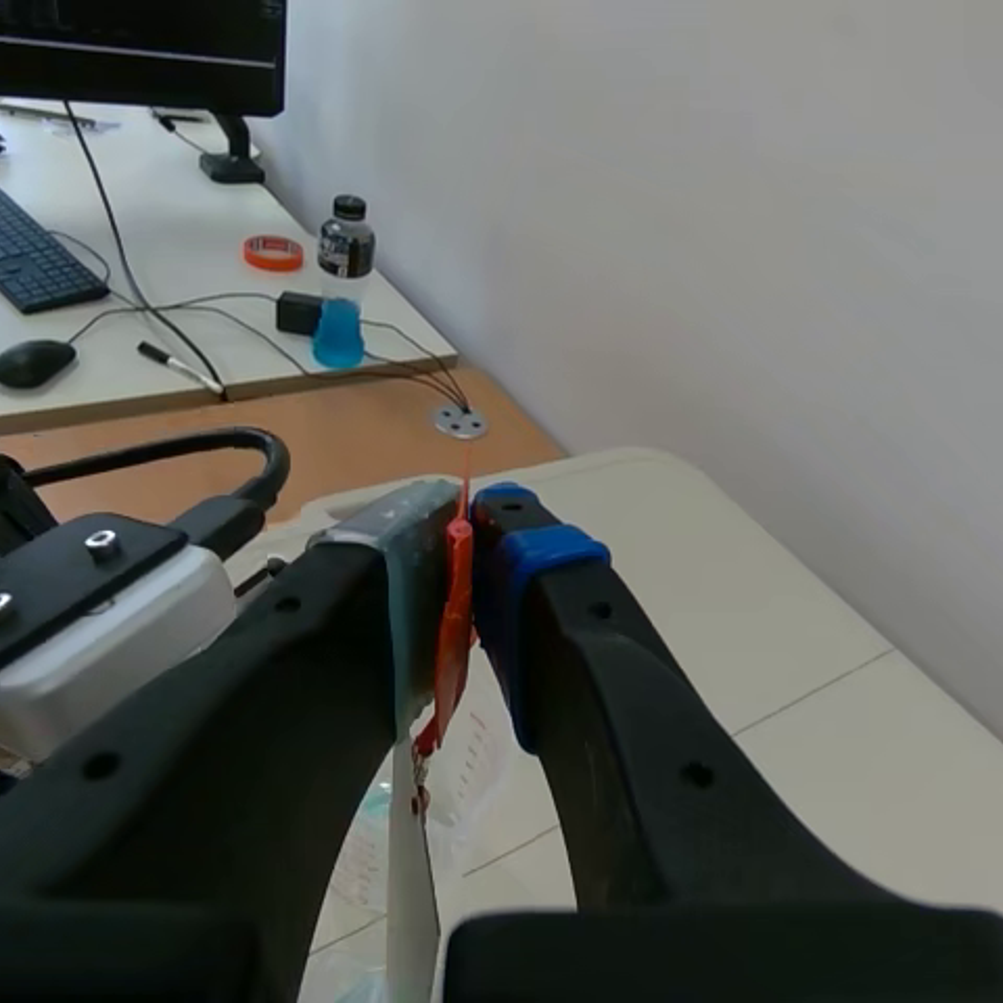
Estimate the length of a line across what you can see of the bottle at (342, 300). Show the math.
True size ~ 23.5 cm
Edges: (338, 367), (350, 194)
Size in the image = sqrt((350 - 338)**2 + (367 - 194)**2) = 173 px
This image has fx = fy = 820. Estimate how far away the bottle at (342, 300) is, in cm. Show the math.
Distance from the camera = focal length * true size / size in the image = 820 * 23.5 / 173 = 111.4 cm
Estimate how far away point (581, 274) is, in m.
1.005
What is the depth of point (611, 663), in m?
0.080
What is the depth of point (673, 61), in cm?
81.9
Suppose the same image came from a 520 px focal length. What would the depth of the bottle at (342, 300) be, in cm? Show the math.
Distance from the camera = focal length * true size / size in the image = 520 * 23.5 / 173 = 70.6 cm
